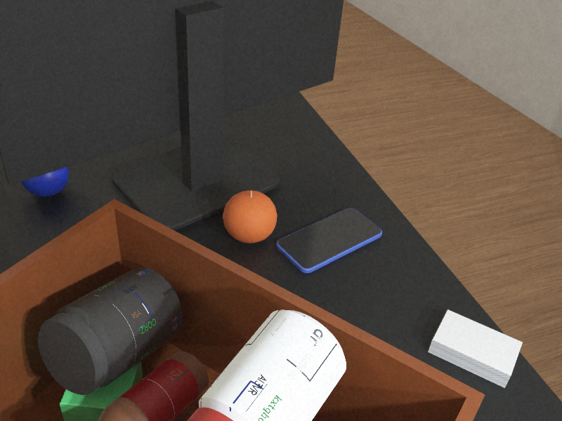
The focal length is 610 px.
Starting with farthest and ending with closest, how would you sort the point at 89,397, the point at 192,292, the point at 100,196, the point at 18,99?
the point at 100,196
the point at 18,99
the point at 192,292
the point at 89,397

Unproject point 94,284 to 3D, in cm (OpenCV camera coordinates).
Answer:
(-19.7, 7.8, 64.8)

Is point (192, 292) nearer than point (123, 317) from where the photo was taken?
No

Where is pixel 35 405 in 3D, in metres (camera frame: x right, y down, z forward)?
(-0.253, 0.201, 0.631)

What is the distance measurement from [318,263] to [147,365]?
261 mm

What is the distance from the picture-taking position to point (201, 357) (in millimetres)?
680

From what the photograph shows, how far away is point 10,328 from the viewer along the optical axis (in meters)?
0.566

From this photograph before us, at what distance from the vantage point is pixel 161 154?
98.5 cm

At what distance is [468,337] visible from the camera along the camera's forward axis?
713 millimetres

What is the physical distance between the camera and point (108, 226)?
629 millimetres

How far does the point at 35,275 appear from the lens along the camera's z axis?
566 mm

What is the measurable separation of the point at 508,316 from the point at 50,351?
5.657 feet

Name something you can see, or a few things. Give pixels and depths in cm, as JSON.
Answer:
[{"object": "phone", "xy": [328, 240], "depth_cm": 85.4}, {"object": "box", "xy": [475, 348], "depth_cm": 70.1}, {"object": "jar", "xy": [109, 330], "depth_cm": 54.1}]

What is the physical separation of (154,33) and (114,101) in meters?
0.100

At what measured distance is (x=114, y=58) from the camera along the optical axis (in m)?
0.746

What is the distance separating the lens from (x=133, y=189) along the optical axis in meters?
0.911

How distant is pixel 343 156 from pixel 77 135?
44.8 centimetres
